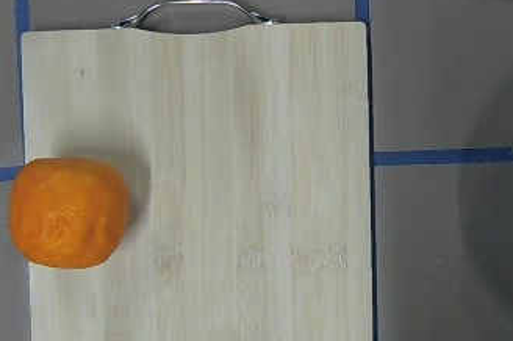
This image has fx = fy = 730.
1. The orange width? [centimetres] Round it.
Approximately 7cm.
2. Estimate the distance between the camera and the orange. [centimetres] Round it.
Approximately 44cm.
